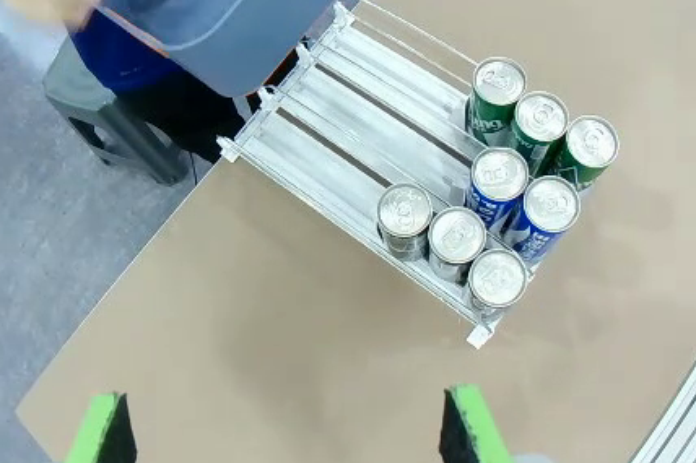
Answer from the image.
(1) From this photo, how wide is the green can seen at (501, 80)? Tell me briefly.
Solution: Probably around 1.7 inches.
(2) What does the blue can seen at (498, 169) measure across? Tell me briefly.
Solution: About 1.8 inches across.
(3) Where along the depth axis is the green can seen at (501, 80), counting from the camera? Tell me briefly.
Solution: Maybe 20.4 inches.
